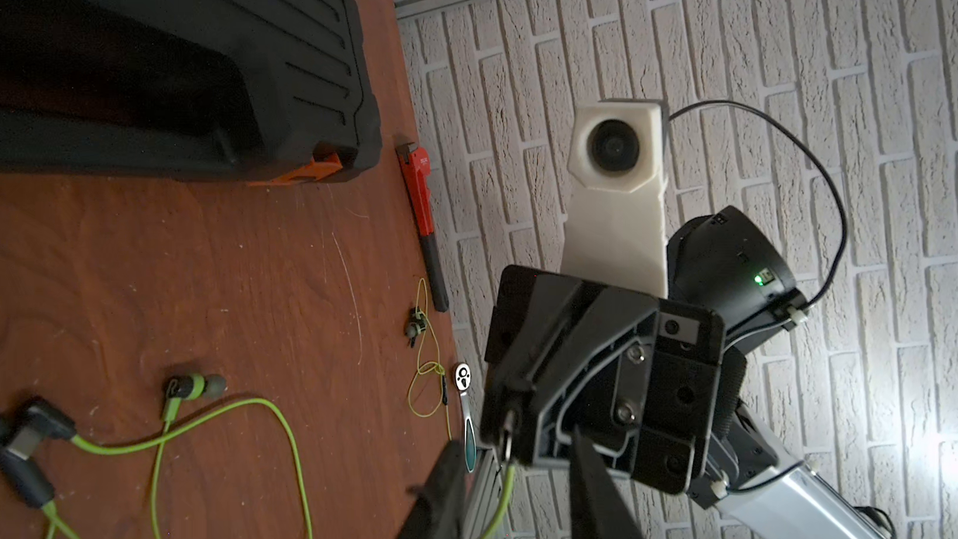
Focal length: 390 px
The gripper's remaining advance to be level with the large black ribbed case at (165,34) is 4.0 inches.
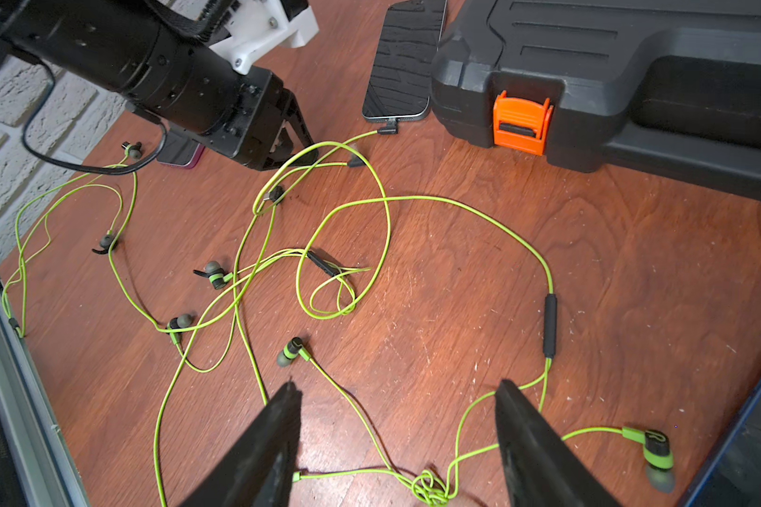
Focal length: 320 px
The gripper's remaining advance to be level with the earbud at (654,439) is 1.4 inches.
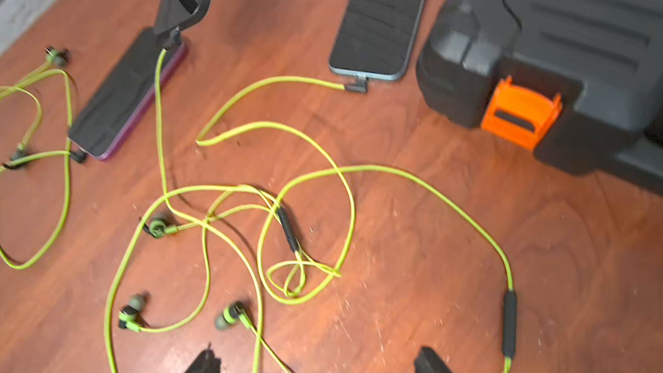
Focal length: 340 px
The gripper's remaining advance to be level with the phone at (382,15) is 10.7 inches.
